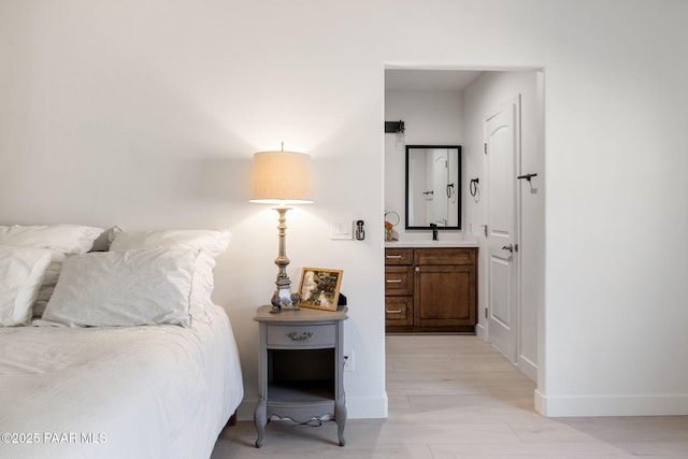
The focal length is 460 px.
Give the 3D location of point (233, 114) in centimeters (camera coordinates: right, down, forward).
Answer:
(-63, -65, 264)

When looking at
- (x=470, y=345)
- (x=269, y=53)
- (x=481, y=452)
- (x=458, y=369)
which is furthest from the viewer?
(x=470, y=345)

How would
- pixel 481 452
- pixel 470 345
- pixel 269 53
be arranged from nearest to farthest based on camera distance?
pixel 481 452 < pixel 269 53 < pixel 470 345

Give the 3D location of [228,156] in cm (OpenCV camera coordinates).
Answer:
(-66, -42, 265)

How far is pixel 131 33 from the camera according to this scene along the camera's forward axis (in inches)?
103

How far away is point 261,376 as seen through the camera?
2318mm

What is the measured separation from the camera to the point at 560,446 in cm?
230

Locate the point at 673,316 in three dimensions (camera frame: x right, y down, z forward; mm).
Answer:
(1911, 505, 2695)

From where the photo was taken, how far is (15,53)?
260cm

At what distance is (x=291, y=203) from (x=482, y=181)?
2412 mm

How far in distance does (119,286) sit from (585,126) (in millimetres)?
2588

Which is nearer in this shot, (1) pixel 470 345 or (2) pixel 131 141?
(2) pixel 131 141

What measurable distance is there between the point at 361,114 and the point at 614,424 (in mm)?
2219

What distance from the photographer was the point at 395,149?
5.00 meters

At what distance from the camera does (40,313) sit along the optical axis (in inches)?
83.1

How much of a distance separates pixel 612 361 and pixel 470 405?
85cm

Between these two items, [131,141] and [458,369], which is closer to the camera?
[131,141]

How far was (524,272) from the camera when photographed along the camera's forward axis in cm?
345

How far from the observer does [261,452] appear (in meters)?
2.26

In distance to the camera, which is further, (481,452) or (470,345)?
(470,345)

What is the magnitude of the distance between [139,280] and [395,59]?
1796 millimetres

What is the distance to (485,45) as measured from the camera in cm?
267

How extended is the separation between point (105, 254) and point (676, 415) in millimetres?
3206
